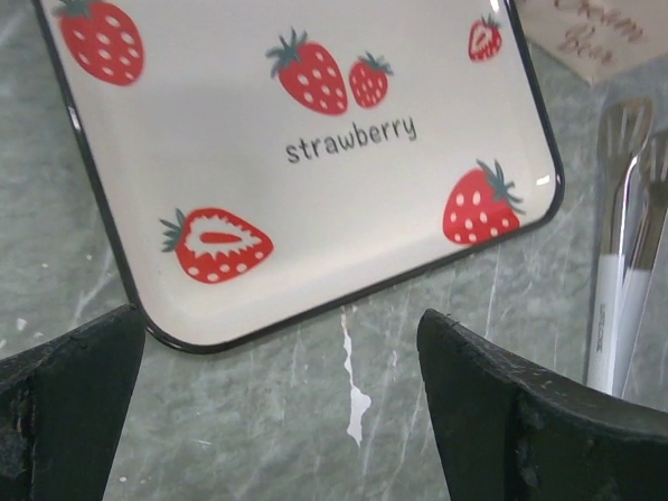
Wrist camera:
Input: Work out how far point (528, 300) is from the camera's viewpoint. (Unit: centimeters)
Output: 40.8 centimetres
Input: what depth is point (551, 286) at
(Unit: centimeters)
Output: 42.0 centimetres
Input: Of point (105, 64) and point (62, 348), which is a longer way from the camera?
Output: Point (105, 64)
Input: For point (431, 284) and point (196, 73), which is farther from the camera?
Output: Point (431, 284)
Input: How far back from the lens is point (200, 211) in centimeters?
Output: 28.9 centimetres
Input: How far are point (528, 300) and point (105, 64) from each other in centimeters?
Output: 35.5 centimetres
